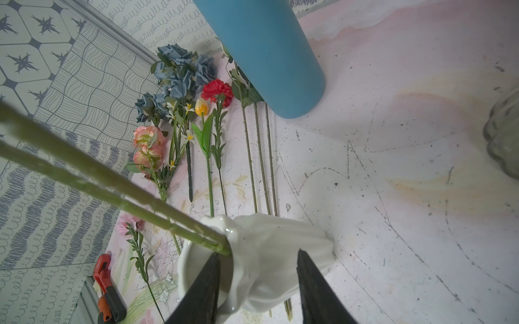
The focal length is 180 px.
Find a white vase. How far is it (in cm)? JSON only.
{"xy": [265, 239], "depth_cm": 11.7}
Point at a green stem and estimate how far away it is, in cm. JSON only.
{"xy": [263, 178], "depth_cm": 30.9}
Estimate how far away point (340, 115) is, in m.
0.270
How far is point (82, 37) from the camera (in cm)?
54.9
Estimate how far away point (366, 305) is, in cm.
19.2
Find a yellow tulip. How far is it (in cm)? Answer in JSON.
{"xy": [202, 105], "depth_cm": 45.2}
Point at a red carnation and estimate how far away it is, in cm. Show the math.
Position in the image: (217, 87)
Edges: (204, 86), (232, 98)
Size in the image = sqrt((232 - 204)**2 + (98 - 86)**2) = 30 px
Physical size ~ 6.4 cm
Depth = focal length * physical size / size in the image = 180 * 6.4 / 30 = 38.4 cm
